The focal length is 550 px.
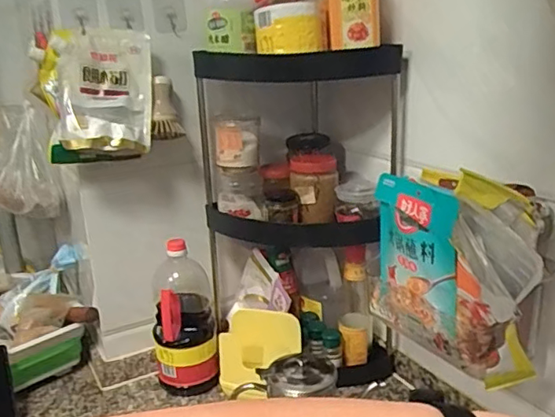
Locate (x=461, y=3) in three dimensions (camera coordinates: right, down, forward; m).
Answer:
(0.293, -0.326, 0.872)

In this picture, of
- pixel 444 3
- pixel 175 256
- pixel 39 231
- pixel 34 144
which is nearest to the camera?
pixel 444 3

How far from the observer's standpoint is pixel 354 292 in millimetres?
1081

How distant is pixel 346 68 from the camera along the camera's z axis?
0.881m

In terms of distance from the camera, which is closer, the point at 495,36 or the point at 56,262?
the point at 495,36

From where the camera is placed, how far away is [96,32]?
3.026ft

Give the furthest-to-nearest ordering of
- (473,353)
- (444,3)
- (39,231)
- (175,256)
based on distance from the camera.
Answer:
(39,231) > (175,256) > (444,3) > (473,353)

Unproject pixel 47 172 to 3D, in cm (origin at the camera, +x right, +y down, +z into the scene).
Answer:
(-47.2, -7.3, 112.4)

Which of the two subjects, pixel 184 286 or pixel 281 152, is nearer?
pixel 184 286

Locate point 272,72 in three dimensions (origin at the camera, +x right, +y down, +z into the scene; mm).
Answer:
(-8, -216, 874)

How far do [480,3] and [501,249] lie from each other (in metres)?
0.431

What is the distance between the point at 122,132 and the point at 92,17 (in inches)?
7.89

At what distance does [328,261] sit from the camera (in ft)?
3.544

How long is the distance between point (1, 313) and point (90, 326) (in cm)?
20.6

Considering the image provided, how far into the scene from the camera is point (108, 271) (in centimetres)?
106.9

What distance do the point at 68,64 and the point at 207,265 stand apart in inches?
19.07

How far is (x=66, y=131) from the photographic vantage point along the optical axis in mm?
904

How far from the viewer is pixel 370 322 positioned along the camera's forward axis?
3.443ft

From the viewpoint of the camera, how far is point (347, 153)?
1.078 metres

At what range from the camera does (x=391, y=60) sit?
886 millimetres

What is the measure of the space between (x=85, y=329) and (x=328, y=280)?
48.6 centimetres

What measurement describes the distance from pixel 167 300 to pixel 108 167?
0.268 meters

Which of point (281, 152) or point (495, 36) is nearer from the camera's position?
point (495, 36)
